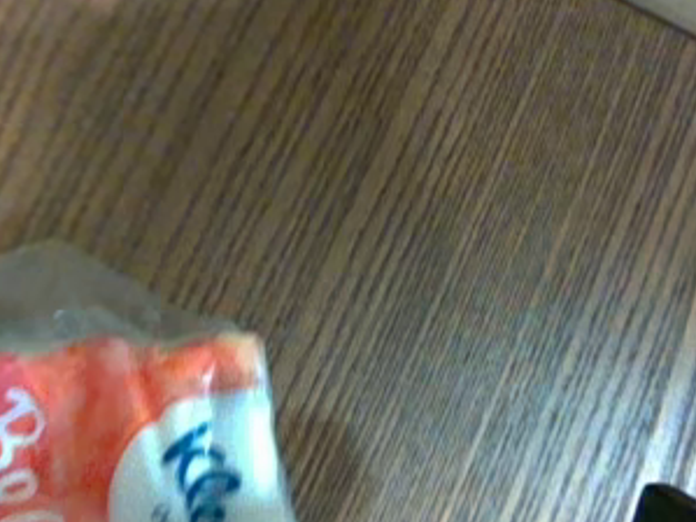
Q1. How far off is pixel (399, 201) from whoever took this picture? (Unit: cm)
A1. 14 cm.

Q2. How far away from the viewer does pixel (406, 485) sit? (Unit: cm)
A2. 13 cm.

Q3. Depth of pixel (194, 103) from the viewer? (Unit: cm)
A3. 13 cm.

